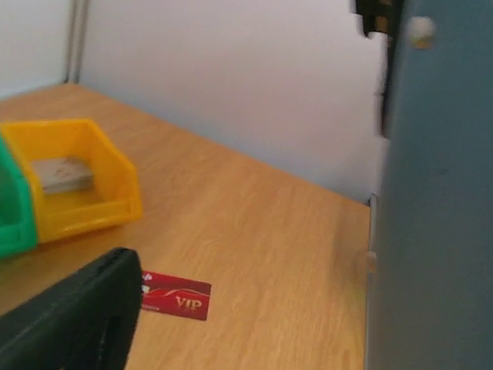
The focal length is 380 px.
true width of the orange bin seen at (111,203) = 0.122 meters.
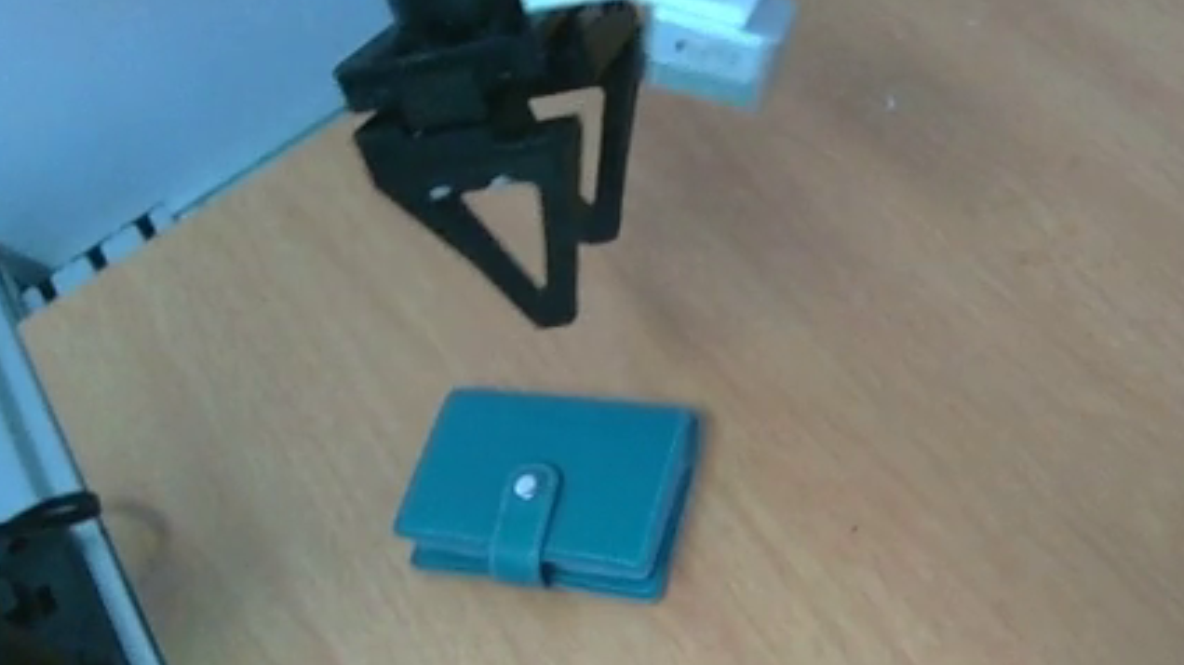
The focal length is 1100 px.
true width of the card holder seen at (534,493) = 0.107 meters.
